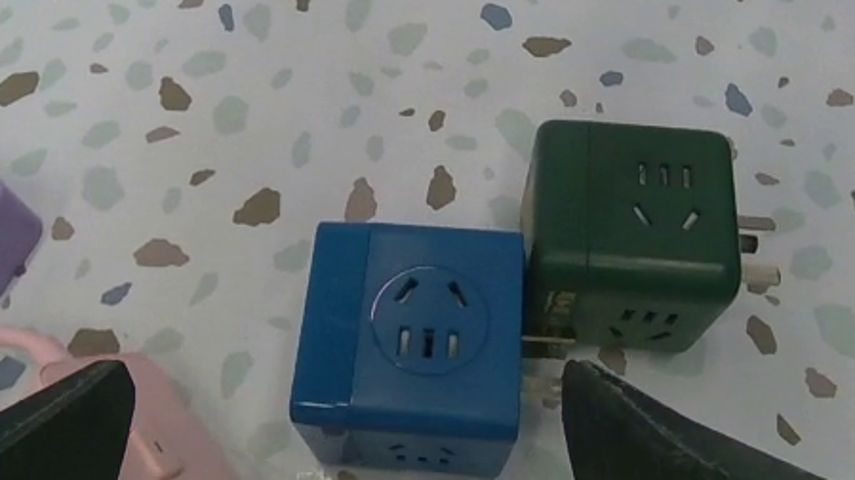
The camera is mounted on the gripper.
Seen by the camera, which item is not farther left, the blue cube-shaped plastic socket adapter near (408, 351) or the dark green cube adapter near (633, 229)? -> the dark green cube adapter
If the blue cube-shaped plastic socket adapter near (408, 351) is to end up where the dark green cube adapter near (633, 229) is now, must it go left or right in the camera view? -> right
